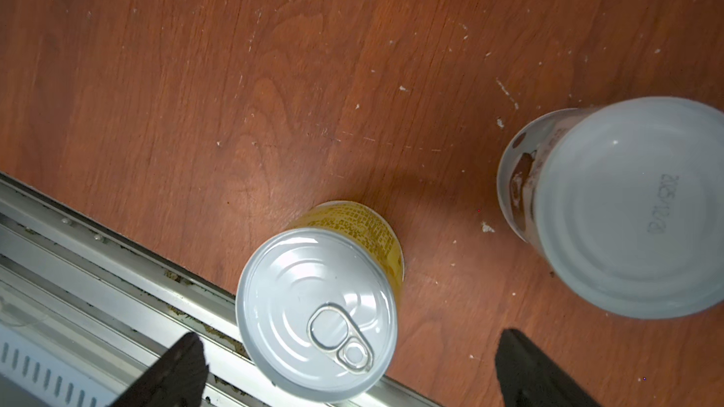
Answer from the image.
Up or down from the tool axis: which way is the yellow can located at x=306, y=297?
down
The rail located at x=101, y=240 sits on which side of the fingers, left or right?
left
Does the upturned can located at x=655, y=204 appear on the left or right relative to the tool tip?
right
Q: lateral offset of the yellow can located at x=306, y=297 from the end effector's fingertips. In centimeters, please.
left 1.8
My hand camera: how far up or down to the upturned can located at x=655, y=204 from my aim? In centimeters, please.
up 2.0
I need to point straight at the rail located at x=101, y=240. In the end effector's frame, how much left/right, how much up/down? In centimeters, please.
left 18.3; down 7.5
